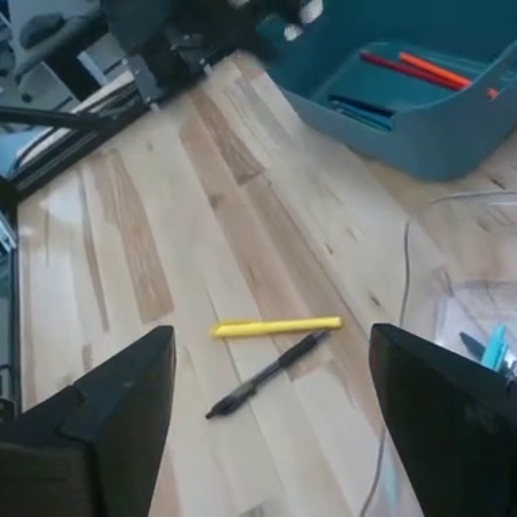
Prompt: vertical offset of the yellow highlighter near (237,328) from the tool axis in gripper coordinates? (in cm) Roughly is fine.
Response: down by 17 cm

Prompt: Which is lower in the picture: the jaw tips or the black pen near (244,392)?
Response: the black pen near (244,392)

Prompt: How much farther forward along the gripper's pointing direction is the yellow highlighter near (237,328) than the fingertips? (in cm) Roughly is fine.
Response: 32 cm

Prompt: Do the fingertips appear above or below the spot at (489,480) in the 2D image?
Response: above

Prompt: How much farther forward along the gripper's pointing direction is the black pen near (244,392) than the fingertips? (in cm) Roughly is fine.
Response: 27 cm

